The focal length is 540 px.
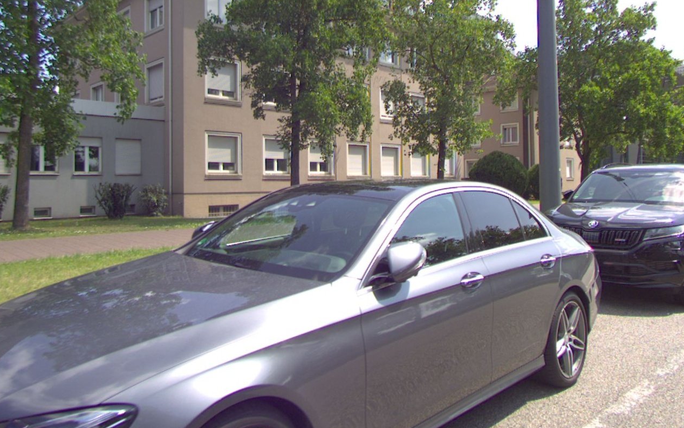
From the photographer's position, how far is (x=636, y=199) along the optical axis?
7230 millimetres

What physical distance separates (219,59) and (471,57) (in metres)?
13.8

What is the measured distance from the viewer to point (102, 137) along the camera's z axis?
2314 cm

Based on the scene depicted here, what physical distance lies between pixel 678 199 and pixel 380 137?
91.9 feet

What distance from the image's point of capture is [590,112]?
1664 inches

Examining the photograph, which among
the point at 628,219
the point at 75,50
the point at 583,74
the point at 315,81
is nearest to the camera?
the point at 628,219

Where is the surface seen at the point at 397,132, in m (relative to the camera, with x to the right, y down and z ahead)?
(3.18, -4.56, 31.13)

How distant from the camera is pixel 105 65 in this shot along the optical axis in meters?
13.8

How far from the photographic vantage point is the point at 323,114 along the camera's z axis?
18.9 meters

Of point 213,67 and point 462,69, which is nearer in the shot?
point 213,67

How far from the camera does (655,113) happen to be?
125ft

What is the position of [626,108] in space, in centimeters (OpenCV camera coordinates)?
(1990, -722, 3916)

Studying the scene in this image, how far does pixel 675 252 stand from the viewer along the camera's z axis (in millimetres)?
6319

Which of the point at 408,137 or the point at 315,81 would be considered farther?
the point at 408,137

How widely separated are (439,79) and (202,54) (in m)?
13.1

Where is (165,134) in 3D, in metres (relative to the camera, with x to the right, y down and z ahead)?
(-8.64, -3.73, 25.31)

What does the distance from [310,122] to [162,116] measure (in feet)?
32.0

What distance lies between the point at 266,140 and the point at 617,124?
25798 millimetres

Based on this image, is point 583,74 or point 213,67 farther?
point 583,74

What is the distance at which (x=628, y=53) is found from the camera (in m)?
41.1

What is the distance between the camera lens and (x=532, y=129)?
48041mm

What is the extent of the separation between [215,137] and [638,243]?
864 inches

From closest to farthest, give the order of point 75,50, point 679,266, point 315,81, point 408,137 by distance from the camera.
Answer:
1. point 679,266
2. point 75,50
3. point 315,81
4. point 408,137
